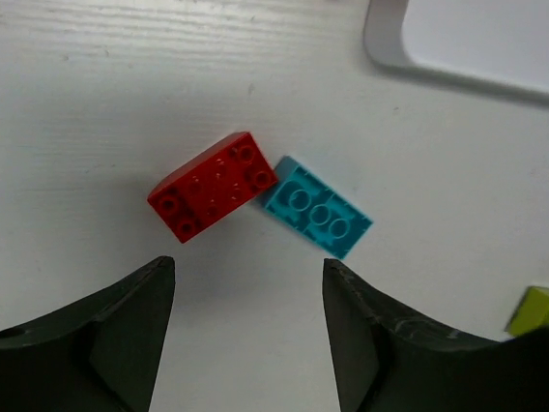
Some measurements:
fingertips—the yellow-green lego distance? Answer in a sentence.
Answer:
The yellow-green lego lies roughly 28.8 cm from the fingertips.
